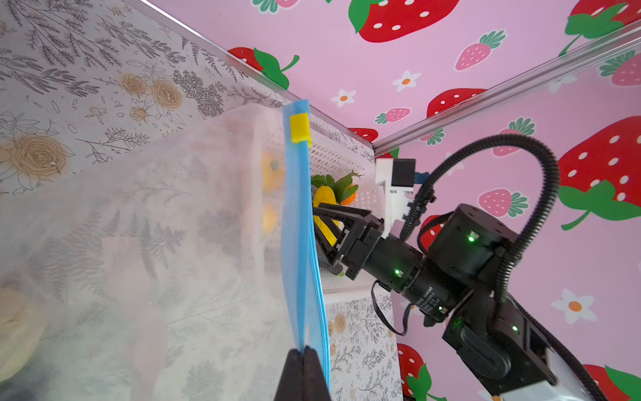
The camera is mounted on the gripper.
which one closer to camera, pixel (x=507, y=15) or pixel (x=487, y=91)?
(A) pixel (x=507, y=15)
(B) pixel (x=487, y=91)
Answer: (A) pixel (x=507, y=15)
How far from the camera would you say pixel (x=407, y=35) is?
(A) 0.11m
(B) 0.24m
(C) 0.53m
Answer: (C) 0.53m
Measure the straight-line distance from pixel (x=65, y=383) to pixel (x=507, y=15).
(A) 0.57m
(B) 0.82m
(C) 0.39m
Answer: (B) 0.82m
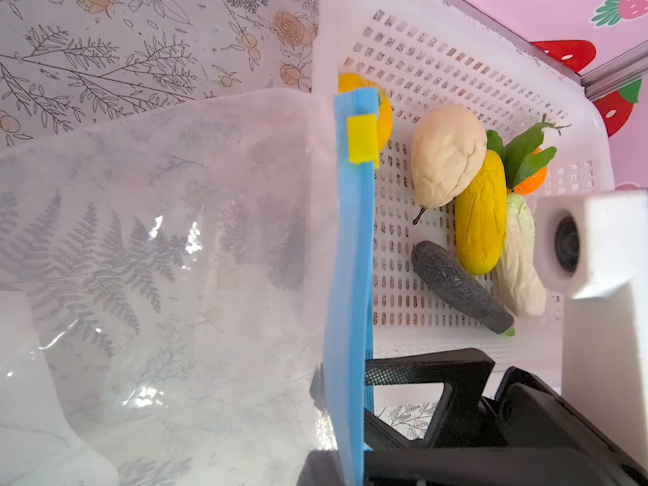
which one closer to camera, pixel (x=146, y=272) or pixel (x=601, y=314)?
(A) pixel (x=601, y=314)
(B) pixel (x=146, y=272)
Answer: (A) pixel (x=601, y=314)
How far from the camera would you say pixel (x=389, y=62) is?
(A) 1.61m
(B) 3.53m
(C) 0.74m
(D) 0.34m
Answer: (D) 0.34m
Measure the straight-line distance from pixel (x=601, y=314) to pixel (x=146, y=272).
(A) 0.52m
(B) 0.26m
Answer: (B) 0.26m
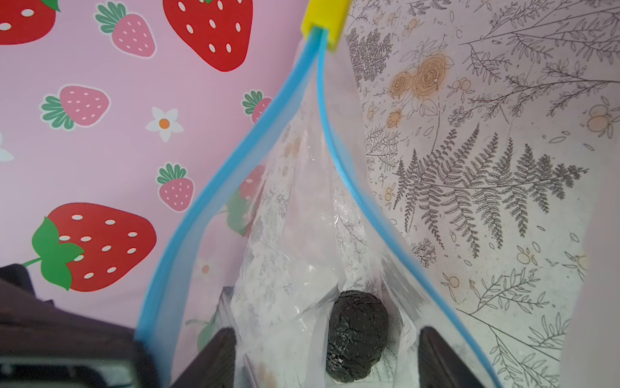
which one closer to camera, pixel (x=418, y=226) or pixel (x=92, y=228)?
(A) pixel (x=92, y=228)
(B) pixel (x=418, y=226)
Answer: (B) pixel (x=418, y=226)
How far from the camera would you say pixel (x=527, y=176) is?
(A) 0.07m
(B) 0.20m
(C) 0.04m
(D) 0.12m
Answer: (B) 0.20m
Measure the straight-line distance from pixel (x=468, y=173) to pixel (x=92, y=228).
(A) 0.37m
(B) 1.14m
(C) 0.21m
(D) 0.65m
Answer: (D) 0.65m
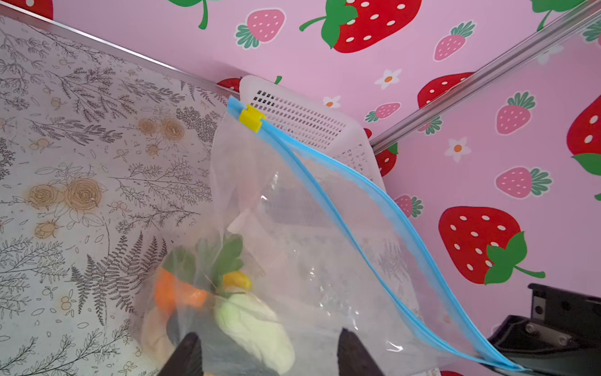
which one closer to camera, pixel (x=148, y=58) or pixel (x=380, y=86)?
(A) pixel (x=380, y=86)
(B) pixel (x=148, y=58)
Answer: (B) pixel (x=148, y=58)
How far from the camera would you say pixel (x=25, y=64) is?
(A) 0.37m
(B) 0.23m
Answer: (A) 0.37m
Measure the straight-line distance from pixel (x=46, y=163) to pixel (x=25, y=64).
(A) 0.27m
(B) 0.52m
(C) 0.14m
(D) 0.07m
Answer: (C) 0.14m
